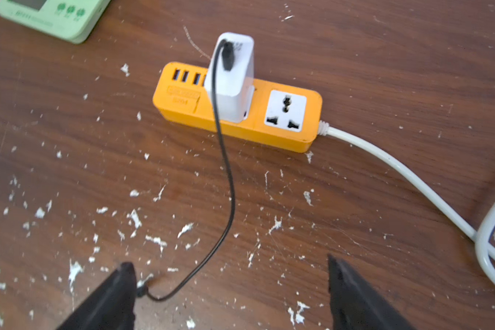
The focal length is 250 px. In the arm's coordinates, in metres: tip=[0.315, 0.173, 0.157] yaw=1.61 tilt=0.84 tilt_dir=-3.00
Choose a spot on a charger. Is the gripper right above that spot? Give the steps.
Charger: pixel (239, 87)
Spot straight below the gripper: (243, 257)
Gap right in the picture ≈ 0.003 m
Gap up in the picture ≈ 0.113 m
Picture right, in the arm's axes = (cos(yaw), sin(yaw)) = (cos(1.61), sin(1.61)) = (-0.039, 0.999)
Picture up, in the arm's axes = (-sin(yaw), cos(yaw)) = (-0.999, -0.039)
Move = gap right * picture right + gap up * picture up = 0.003 * (-0.039, 0.999) + 0.113 * (-0.999, -0.039) = (-0.113, -0.001) m
New position = tip + move = (0.315, 0.173) + (-0.113, -0.001) = (0.202, 0.172) m
Length of the move = sqrt((-0.113)^2 + (-0.001)^2) = 0.113 m
Lined up (within 0.02 m)? 0.113 >= 0.02, so no
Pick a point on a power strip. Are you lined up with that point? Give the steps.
Power strip: pixel (261, 133)
Spot straight below the gripper: (243, 257)
Gap right in the picture ≈ 0.020 m
Gap up in the picture ≈ 0.098 m
Picture right, in the arm's axes = (cos(yaw), sin(yaw)) = (cos(1.61), sin(1.61)) = (-0.039, 0.999)
Picture up, in the arm's axes = (-sin(yaw), cos(yaw)) = (-0.999, -0.039)
Move = gap right * picture right + gap up * picture up = 0.020 * (-0.039, 0.999) + 0.098 * (-0.999, -0.039) = (-0.099, 0.016) m
New position = tip + move = (0.315, 0.173) + (-0.099, 0.016) = (0.216, 0.189) m
Length of the move = sqrt((-0.099)^2 + 0.016^2) = 0.100 m
Lined up (within 0.02 m)? 0.100 >= 0.02, so no
